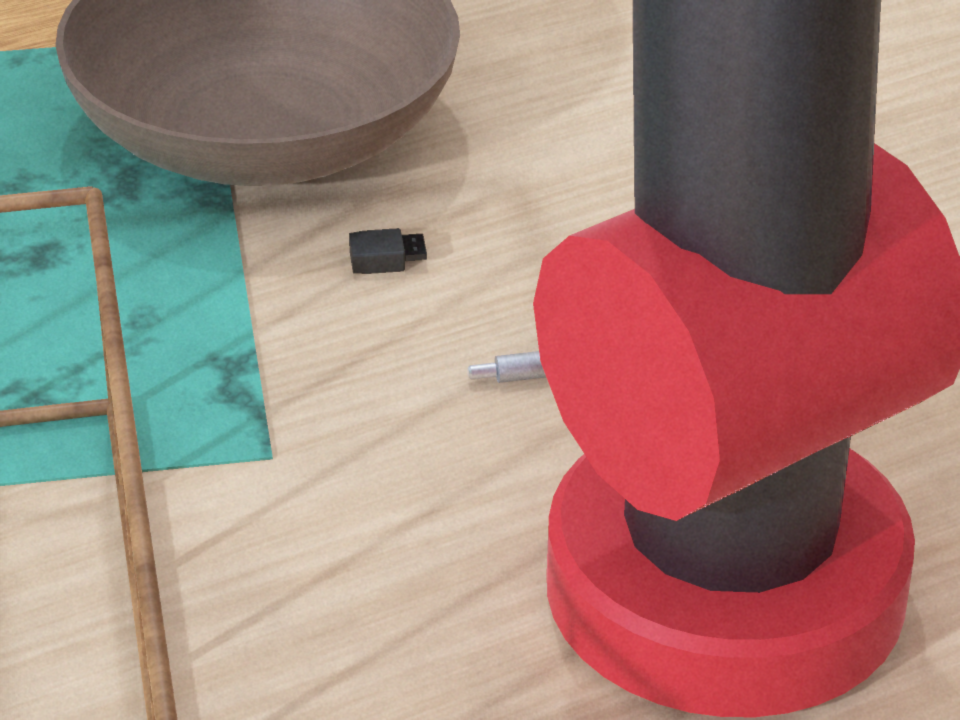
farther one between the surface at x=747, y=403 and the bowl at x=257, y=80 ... the bowl at x=257, y=80
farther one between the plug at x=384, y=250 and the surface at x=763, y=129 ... the plug at x=384, y=250
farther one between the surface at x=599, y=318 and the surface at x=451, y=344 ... the surface at x=451, y=344
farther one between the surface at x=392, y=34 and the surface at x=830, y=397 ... the surface at x=392, y=34
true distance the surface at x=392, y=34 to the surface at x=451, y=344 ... 19 centimetres
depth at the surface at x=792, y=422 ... 79 centimetres
